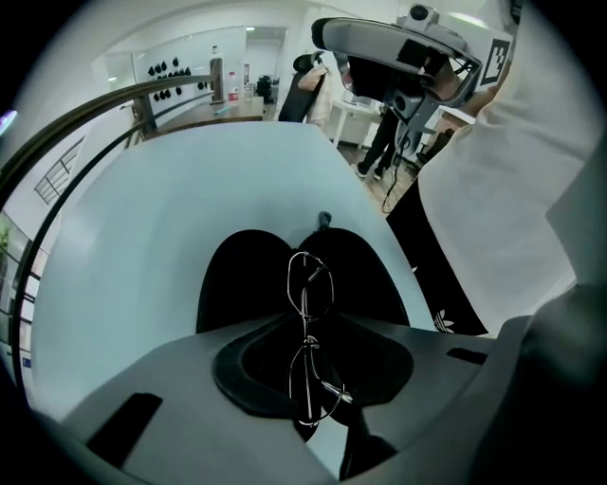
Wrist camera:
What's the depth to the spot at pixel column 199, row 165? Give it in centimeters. Maybe 22.8 centimeters.
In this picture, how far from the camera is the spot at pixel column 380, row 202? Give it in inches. Approximately 56.6 inches.
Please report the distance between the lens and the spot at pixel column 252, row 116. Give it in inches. Maybe 19.8 inches.
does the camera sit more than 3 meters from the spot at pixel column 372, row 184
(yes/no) no
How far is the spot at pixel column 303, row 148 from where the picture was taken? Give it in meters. 0.303 meters.
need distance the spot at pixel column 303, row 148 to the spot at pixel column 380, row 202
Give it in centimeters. 141.1 centimeters or so.
